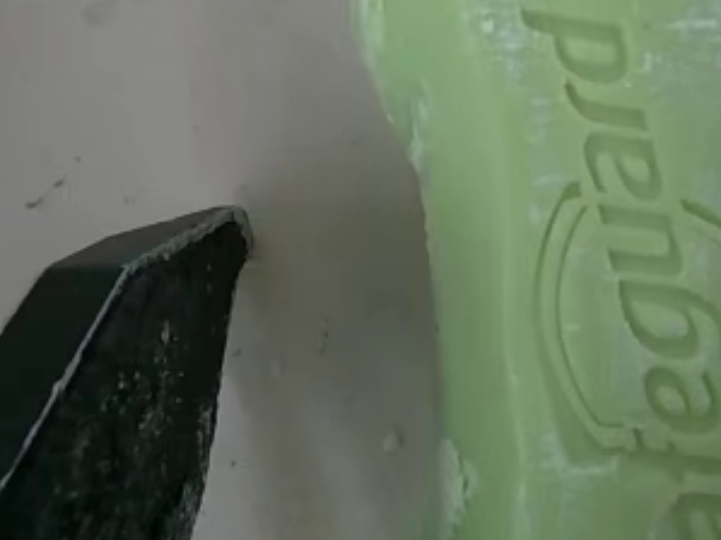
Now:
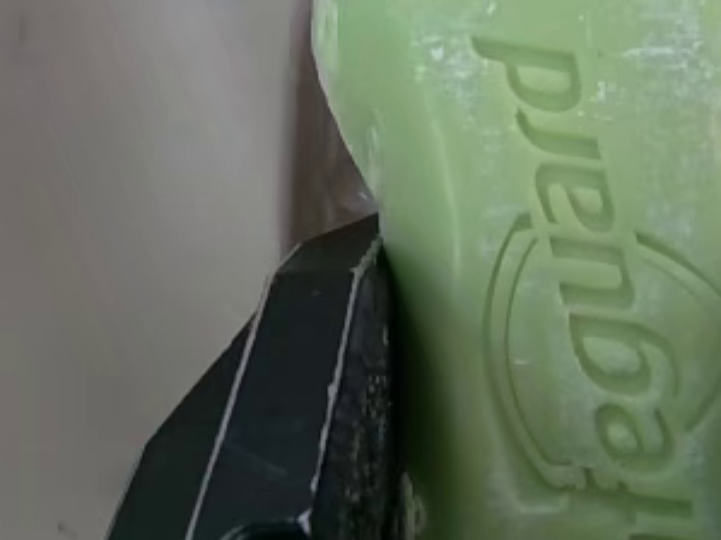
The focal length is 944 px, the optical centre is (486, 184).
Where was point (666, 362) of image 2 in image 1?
moved
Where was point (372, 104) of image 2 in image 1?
moved
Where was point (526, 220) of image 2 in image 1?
moved
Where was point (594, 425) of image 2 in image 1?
moved
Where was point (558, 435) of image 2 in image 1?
moved
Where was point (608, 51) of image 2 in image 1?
moved
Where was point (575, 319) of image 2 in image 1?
moved
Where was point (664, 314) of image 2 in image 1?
moved
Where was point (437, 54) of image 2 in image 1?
moved
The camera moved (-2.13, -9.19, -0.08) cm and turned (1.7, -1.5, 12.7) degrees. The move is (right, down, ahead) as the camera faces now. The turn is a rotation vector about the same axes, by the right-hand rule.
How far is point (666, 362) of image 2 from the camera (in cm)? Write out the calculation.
In image 1: it moved, so can't triangulate
Depth ≈ 7.5 cm
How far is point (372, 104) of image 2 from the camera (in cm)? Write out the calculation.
In image 1: it moved, so can't triangulate
Depth ≈ 8.3 cm
